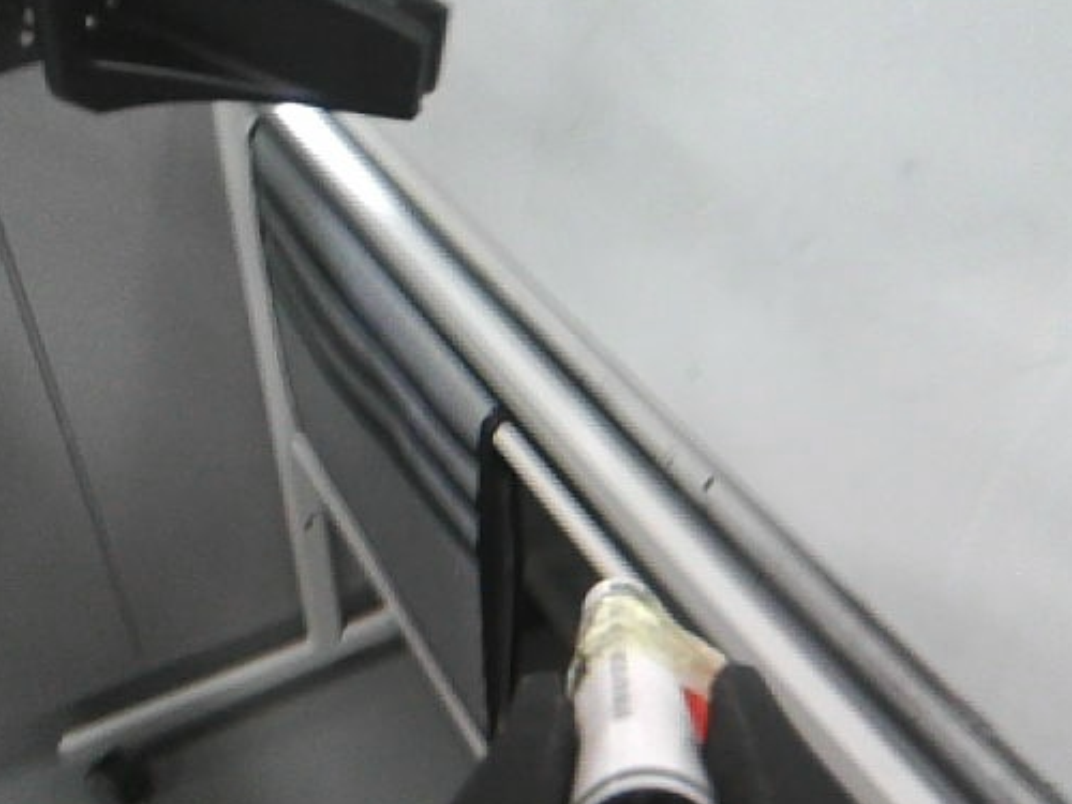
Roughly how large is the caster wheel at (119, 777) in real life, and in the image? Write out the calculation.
Actual span ≈ 7.0 cm
Opposite edges: (100, 758), (144, 802)
Span in the image = sqrt((144 - 100)^2 + (802 - 758)^2) = 62 px
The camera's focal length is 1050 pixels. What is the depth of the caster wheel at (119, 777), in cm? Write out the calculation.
Distance = focal length * actual span / span in the image = 1050 * 7.0 / 62 = 118.5 cm
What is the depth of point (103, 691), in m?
1.19
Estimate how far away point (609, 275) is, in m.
0.40
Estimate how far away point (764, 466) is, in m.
0.35
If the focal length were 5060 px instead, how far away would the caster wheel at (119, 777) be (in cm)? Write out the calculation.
Distance = focal length * actual span / span in the image = 5060 * 7.0 / 62 = 571.3 cm
